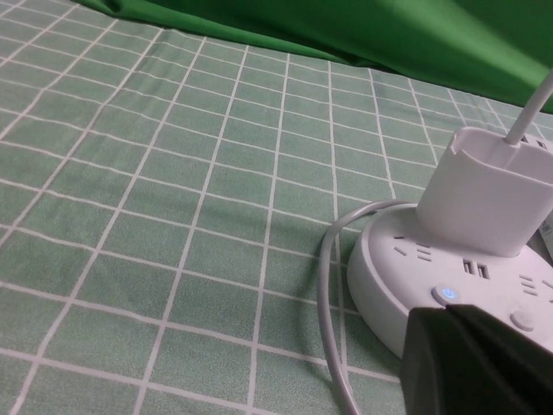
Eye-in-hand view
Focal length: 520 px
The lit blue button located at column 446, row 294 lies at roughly 0.29 m from the camera.
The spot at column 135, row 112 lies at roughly 0.43 m from the camera.
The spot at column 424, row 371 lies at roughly 0.10 m from the camera.
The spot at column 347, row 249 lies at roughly 0.35 m from the camera.
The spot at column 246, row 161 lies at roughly 0.41 m from the camera.
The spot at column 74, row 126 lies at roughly 0.39 m from the camera.
